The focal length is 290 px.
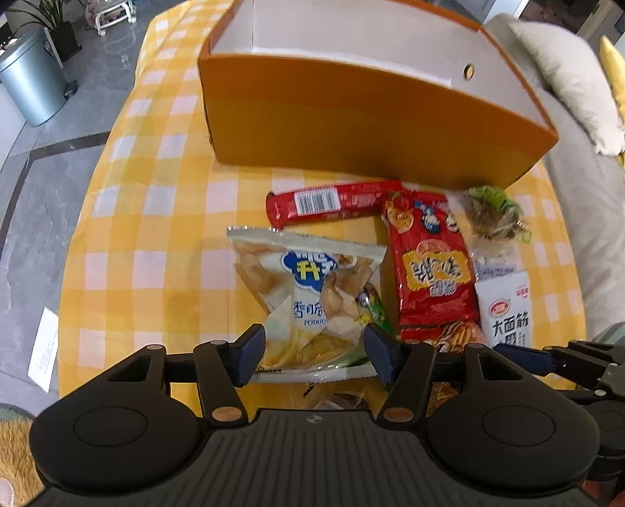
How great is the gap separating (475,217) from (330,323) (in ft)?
0.630

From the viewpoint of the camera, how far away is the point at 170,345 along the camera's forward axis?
0.189m

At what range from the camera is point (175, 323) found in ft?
0.640

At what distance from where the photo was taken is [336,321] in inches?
6.33

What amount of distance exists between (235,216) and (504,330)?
243mm

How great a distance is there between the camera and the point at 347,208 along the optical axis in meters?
0.232

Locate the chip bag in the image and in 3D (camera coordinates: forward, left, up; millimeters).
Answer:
(313, 296), at (151, 1, -18)

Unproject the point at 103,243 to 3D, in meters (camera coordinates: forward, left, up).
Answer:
(0.202, 0.180, 0.015)

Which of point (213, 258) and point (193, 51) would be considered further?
point (193, 51)

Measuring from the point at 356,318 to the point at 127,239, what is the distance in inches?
7.54

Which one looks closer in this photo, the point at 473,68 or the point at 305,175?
the point at 305,175

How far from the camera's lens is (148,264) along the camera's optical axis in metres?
0.205

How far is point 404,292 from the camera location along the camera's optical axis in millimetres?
195

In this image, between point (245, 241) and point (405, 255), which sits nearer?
point (245, 241)

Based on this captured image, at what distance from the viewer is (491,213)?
0.234 metres

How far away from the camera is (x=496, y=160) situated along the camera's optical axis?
217mm

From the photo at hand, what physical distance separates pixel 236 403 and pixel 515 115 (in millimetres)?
246

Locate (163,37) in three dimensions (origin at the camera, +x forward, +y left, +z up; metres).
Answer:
(0.399, 0.305, 0.453)
